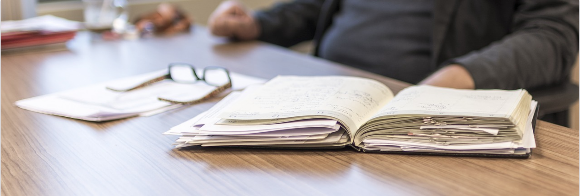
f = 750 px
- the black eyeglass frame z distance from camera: 82.8 cm
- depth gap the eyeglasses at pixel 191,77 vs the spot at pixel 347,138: 22.8 cm
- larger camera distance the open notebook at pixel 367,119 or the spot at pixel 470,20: the spot at pixel 470,20
